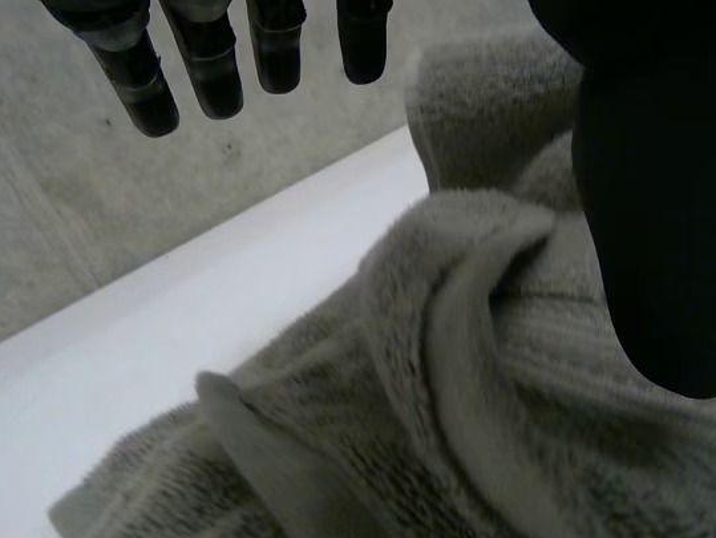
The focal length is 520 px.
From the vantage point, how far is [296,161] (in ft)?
2.295

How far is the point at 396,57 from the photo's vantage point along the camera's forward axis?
0.775 m

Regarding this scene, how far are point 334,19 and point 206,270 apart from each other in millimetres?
403

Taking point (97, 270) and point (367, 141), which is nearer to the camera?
point (97, 270)

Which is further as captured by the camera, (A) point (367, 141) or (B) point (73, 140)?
(A) point (367, 141)

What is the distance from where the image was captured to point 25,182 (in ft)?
1.749

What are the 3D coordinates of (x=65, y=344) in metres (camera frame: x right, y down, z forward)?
(-0.258, 0.067, 0.470)

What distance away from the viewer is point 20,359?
47.4cm

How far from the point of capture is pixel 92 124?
56.1 centimetres

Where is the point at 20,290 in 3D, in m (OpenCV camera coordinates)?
(-0.340, 0.022, 0.538)

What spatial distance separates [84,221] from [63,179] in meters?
0.046

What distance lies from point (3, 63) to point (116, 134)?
11.1 centimetres

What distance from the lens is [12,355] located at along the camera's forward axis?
0.490 metres

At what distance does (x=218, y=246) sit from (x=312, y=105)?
0.820 ft

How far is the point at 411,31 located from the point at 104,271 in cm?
54.7

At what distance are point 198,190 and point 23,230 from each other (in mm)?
182

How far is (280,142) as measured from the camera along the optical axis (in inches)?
26.91

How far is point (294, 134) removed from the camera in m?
0.694

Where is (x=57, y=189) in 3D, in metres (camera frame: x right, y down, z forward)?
(-0.308, -0.082, 0.549)

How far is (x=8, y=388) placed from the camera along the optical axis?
1.404 feet
